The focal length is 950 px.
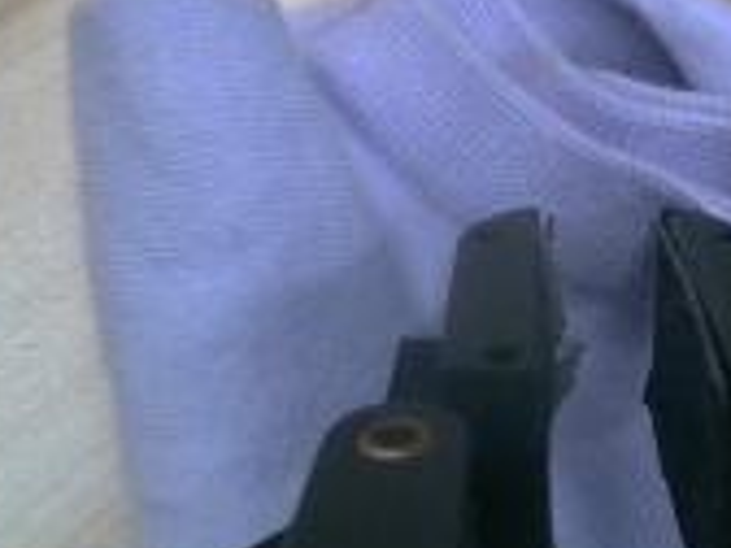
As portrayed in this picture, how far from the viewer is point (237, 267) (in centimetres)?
10.2

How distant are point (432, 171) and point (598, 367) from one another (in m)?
0.027

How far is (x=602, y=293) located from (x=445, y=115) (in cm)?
2.7

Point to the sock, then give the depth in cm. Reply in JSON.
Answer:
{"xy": [306, 184], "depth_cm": 9.1}

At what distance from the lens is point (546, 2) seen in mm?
122

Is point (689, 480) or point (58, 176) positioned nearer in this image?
point (689, 480)

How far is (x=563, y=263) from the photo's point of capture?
96 millimetres

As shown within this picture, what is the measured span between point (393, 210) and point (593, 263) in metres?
0.022

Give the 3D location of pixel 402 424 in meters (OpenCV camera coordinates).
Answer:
(0.003, 0.011, 0.068)

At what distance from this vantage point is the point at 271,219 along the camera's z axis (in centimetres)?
9.7

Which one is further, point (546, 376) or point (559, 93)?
point (559, 93)

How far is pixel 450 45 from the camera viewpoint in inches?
4.39

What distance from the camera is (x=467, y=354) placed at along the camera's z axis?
74mm

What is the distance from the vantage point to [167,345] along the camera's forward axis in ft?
0.341

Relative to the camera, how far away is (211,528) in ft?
0.300

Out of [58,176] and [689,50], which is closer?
[689,50]

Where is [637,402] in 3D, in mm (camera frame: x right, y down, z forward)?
(29, 13, 96)
